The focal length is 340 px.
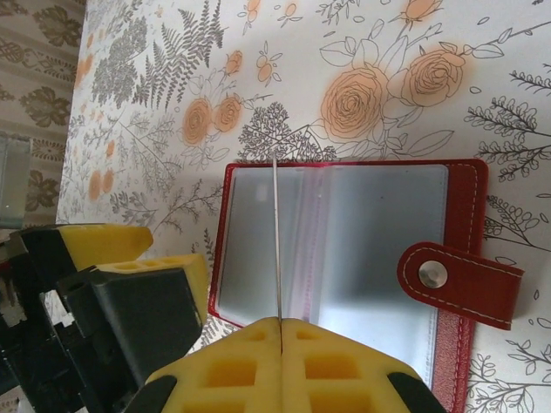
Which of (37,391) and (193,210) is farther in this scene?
(193,210)

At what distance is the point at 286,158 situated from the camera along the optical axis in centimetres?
20.8

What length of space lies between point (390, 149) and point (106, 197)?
1.111 ft

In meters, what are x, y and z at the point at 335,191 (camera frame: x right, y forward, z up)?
(0.032, 0.180, 0.008)

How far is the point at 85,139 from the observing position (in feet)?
1.521

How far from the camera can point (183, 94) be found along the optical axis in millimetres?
301

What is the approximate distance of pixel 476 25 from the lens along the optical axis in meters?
0.143

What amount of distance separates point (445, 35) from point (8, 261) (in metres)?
0.241

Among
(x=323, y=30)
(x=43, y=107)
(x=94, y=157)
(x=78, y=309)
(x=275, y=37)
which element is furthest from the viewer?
(x=43, y=107)

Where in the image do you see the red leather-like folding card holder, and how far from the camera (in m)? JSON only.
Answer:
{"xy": [370, 250], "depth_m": 0.160}

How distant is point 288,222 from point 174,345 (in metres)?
0.086

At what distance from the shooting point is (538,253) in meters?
0.121

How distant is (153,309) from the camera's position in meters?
0.149

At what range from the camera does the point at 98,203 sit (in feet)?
1.332

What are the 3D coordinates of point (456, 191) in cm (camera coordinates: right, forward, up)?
(7.5, 14.0, 0.6)

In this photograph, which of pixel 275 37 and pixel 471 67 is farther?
pixel 275 37

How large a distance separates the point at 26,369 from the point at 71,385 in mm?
20

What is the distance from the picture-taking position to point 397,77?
165mm
